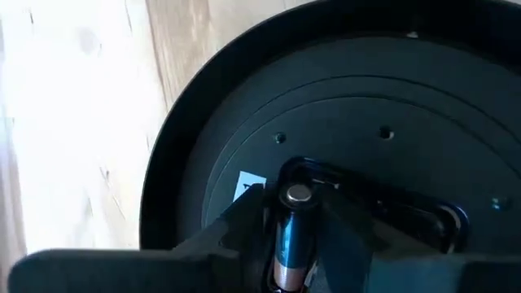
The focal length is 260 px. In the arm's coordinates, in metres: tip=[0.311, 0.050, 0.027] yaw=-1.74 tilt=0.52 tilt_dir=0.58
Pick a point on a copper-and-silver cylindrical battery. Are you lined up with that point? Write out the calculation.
Copper-and-silver cylindrical battery: at (291, 237)
Going straight down, the gripper lands at: (286, 194)
Offset right in the image ≈ 0.006 m
Offset up in the image ≈ -0.012 m
Image right, in the arm's axes = (cos(yaw), sin(yaw)) = (cos(-1.74), sin(-1.74)) = (-0.168, -0.986)
Image up, in the arm's axes = (-sin(yaw), cos(yaw)) = (0.986, -0.168)
Move = offset right * image right + offset up * image up = 0.006 * (-0.168, -0.986) + (-0.012) * (0.986, -0.168) = (-0.013, -0.004) m
Goal = tip + move = (0.311, 0.050) + (-0.013, -0.004) = (0.298, 0.046) m
Length of the move = sqrt((-0.013)^2 + (-0.004)^2) = 0.014 m
Lined up (within 0.02 m)? 0.014 < 0.02, so yes
